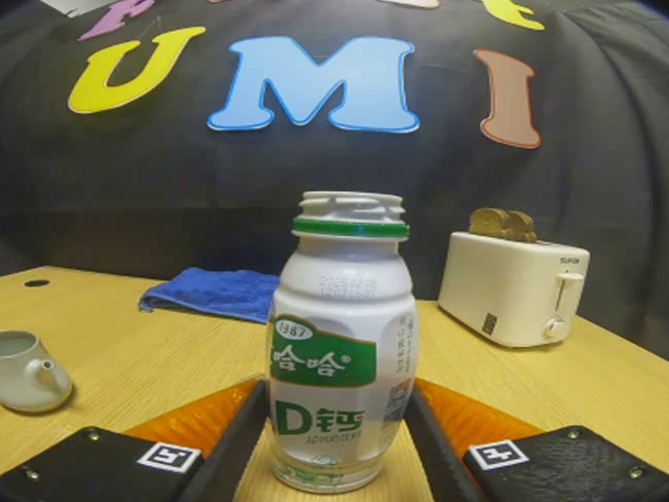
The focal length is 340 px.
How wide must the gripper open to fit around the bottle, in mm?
The width across the bottle works out to 56 mm.
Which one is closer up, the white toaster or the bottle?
Comparing how far the white toaster and the bottle are from the camera, the nearer is the bottle.
